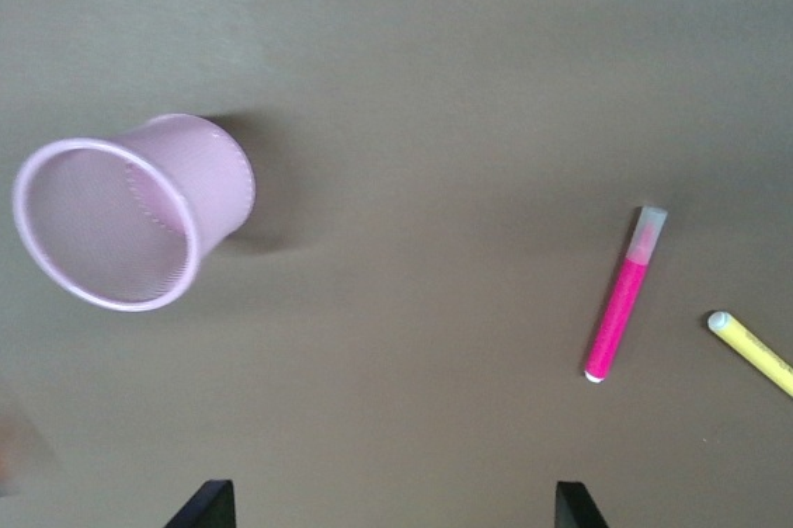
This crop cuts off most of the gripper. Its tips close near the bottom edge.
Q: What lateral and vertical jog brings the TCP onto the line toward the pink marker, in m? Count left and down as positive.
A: [-0.143, -0.042]
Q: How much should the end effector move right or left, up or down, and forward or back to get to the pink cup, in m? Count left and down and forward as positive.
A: [+0.181, -0.107, +0.184]
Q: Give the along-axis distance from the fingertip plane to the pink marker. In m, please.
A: 0.216
